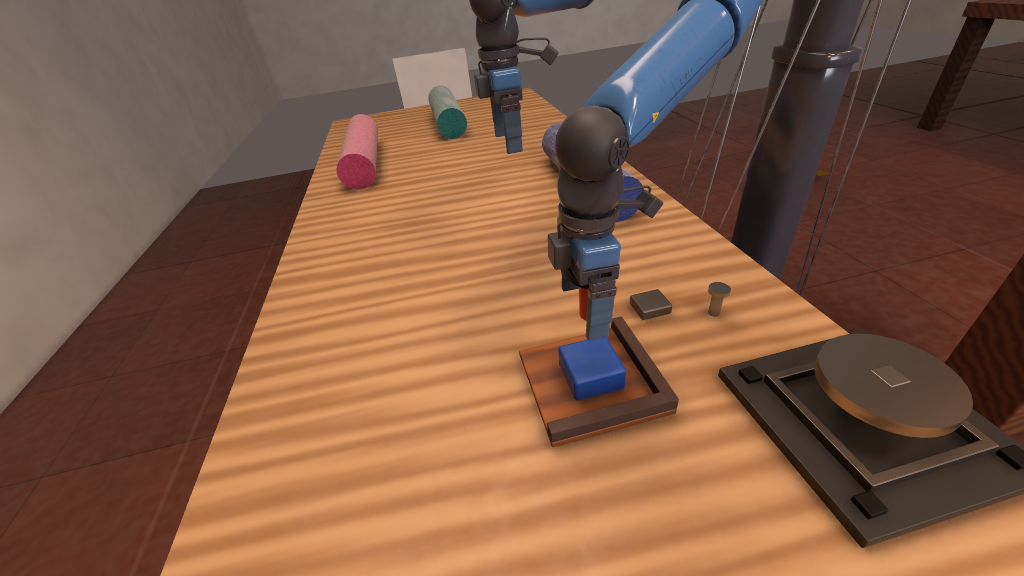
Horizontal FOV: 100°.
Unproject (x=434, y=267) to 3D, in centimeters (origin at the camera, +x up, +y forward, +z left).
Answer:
(4.8, 100.5, 18.1)

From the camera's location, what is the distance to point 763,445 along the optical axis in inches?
22.65

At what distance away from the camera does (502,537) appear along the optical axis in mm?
517

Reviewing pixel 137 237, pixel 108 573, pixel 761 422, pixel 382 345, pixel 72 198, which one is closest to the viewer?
pixel 761 422

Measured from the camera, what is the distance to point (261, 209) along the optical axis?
129.86 inches

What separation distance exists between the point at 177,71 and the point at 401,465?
15.906ft

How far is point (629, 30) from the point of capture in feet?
23.445

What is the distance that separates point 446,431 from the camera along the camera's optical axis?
0.644 meters

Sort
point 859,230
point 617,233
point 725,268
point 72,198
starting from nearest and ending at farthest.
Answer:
1. point 725,268
2. point 617,233
3. point 859,230
4. point 72,198

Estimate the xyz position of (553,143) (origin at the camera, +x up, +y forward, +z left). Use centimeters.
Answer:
(44.5, 132.5, -12.8)

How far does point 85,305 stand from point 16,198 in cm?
60.1

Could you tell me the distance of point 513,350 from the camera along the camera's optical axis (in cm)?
76.4

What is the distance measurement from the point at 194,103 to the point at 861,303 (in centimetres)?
529.2

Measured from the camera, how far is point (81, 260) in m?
2.411

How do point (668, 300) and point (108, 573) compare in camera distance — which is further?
point (108, 573)

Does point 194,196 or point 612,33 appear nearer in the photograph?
point 194,196

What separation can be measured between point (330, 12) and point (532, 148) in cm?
625.1

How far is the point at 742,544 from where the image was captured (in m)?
0.485

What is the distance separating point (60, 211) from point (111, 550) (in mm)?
2020

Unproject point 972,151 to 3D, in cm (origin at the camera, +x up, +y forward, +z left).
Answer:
(90.5, 285.2, -305.4)

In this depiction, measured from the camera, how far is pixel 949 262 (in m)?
1.988

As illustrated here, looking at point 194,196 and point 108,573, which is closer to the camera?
point 108,573

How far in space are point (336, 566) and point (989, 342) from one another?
1.745 meters
